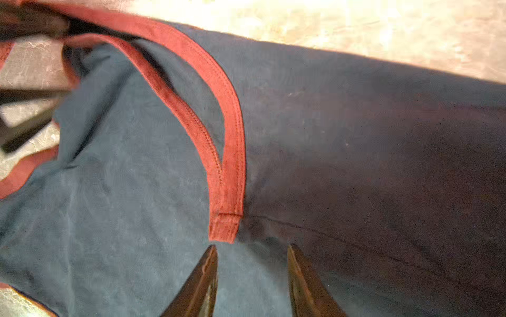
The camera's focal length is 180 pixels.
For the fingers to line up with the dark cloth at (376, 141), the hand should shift 9.1cm to the right.
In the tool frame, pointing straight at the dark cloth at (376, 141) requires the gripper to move up.
